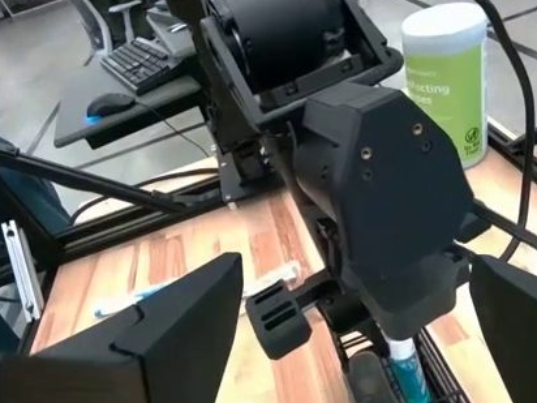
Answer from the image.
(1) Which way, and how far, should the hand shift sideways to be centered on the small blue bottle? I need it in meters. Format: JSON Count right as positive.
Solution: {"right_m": 0.058}
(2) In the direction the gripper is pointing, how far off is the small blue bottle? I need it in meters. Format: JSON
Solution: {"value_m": 0.171}
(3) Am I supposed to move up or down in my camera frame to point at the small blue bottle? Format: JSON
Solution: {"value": "down"}
